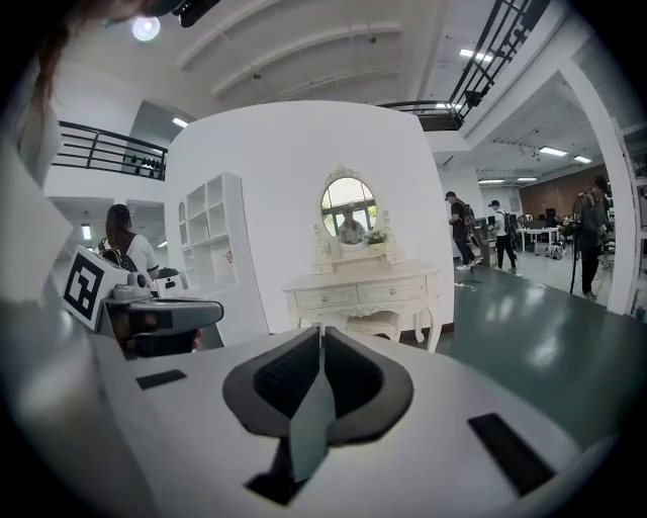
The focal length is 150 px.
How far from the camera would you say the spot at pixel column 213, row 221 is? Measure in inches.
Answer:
The spot at pixel column 213, row 221 sits about 54.1 in away.
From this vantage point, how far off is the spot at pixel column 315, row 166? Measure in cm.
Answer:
I'd say 123.7 cm.
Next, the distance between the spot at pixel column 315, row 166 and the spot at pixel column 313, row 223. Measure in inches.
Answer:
My estimate is 20.1 in.
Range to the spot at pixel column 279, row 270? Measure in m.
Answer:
Depth: 1.456 m.
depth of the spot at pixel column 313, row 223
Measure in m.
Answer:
1.297 m, roughly.
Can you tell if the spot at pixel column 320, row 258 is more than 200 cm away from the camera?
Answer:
no
